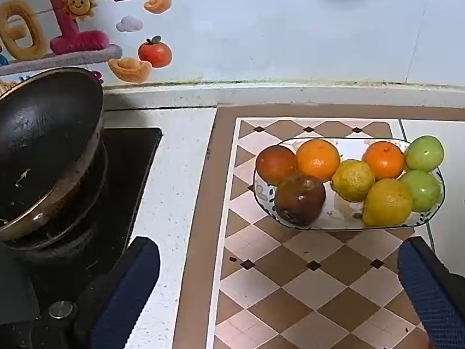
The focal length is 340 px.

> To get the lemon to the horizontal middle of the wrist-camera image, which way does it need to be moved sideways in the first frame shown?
left
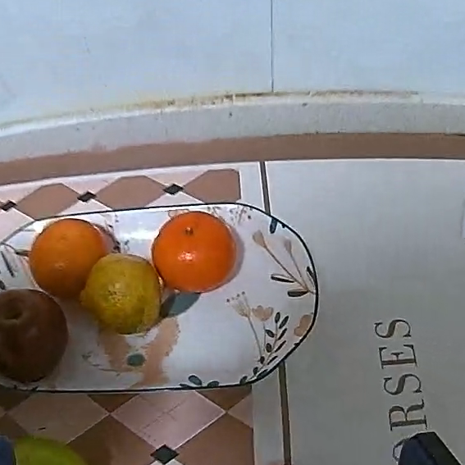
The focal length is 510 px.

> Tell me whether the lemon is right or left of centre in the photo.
left
